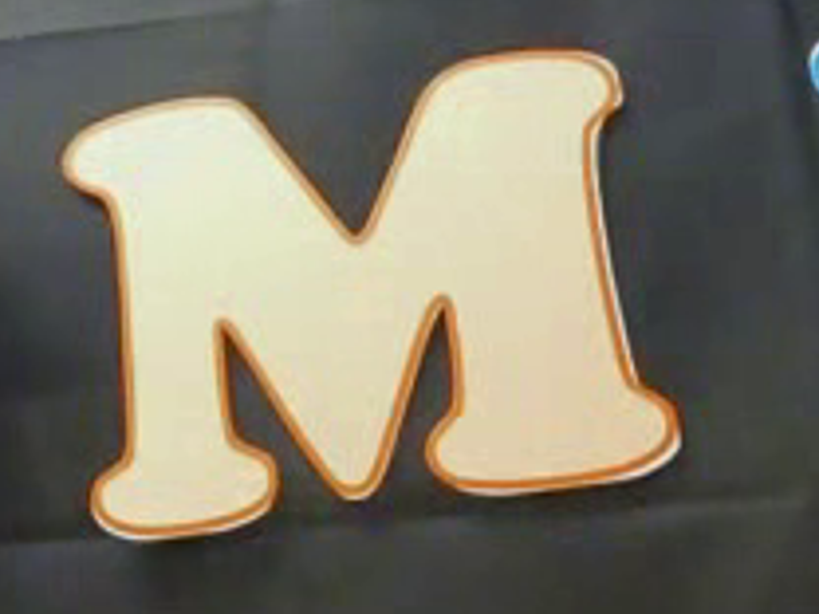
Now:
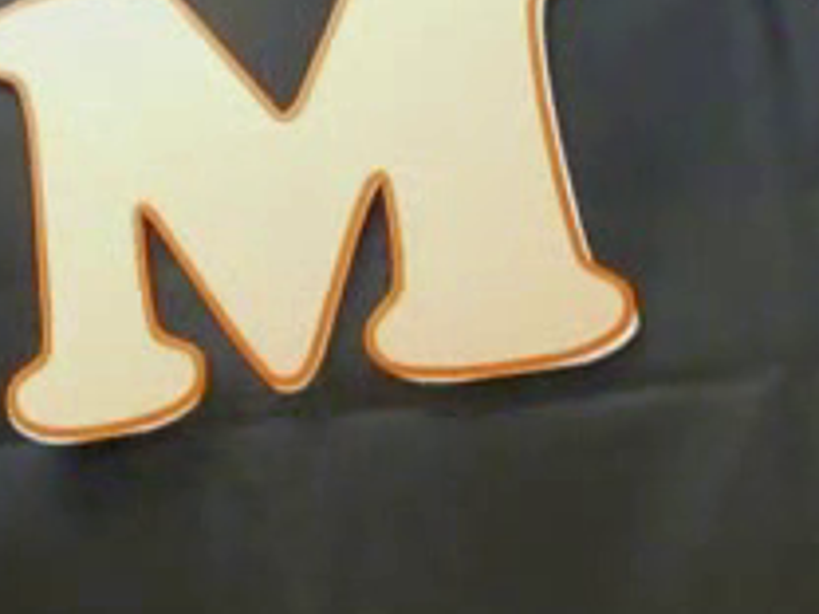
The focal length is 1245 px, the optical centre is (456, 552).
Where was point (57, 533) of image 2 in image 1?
out of view
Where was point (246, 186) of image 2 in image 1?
[318, 306]
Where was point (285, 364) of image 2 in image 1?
[352, 473]
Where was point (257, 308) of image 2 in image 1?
[327, 421]
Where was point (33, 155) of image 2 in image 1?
[120, 268]
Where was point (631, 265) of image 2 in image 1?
[676, 387]
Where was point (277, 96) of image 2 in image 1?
[349, 220]
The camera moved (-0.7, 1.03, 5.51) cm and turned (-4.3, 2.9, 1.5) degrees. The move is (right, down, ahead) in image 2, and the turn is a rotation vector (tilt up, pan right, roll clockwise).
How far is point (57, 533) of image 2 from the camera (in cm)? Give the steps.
In image 1: out of view, so can't triangulate
Depth ≈ 74.3 cm
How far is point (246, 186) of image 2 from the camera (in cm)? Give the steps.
In image 1: (318, 306)
Lens distortion: too large to triangulate
Depth ≈ 69.6 cm
